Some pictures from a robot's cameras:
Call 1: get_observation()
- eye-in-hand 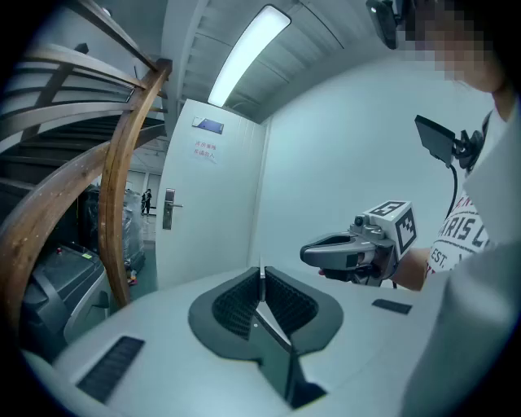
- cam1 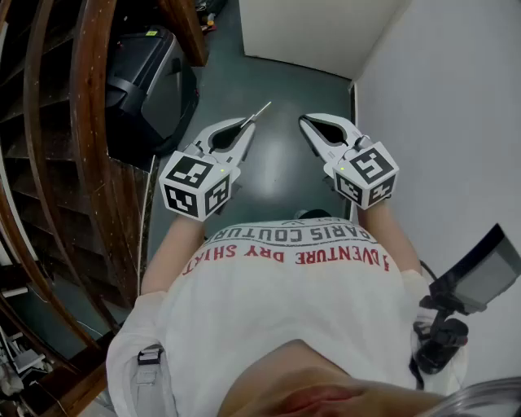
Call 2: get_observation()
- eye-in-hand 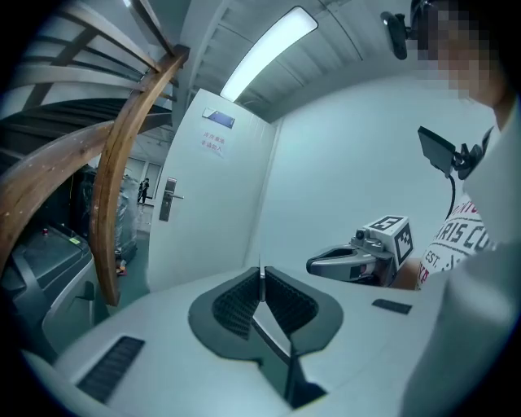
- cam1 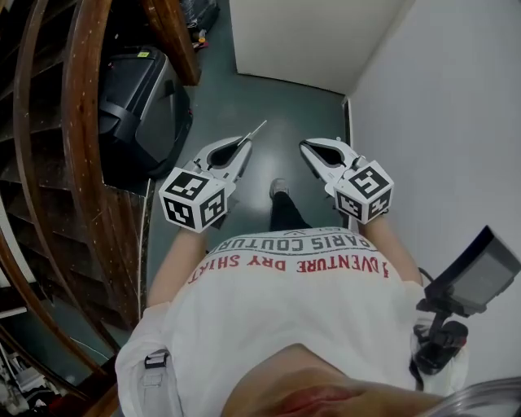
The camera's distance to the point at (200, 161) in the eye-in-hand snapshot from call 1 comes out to 99.4 centimeters.
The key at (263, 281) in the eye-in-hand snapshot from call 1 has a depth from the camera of 9.6 centimeters.
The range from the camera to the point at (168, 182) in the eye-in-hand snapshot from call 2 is 81.4 centimeters.
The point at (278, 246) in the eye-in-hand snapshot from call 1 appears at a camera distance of 98.1 centimeters.
